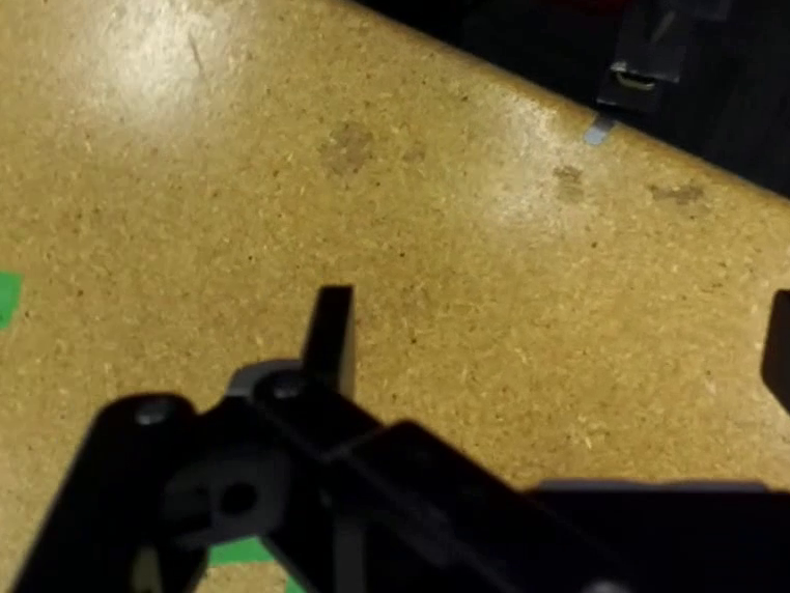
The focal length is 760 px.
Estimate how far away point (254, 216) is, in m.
0.276
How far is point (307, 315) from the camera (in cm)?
27.3
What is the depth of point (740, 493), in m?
0.096
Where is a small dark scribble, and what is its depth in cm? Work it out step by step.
Position in the image: (683, 195)
Endpoints: (653, 196), (704, 193)
Span in the image = √((704 − 653)² + (196 − 193)²) = 51 px
Physical span ≈ 1.8 cm
Distance = focal length × physical span / span in the image = 760 × 1.8 / 51 = 26.8 cm
